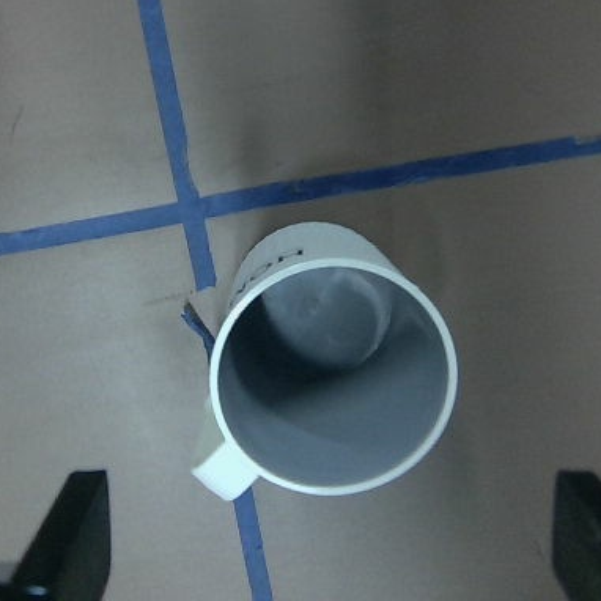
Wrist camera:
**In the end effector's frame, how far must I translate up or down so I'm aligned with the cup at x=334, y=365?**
Down: 2.9 cm

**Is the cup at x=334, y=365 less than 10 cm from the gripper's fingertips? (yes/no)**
No

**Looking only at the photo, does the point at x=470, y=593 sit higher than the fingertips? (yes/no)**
No

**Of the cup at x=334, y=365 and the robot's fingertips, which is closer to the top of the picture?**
The cup at x=334, y=365

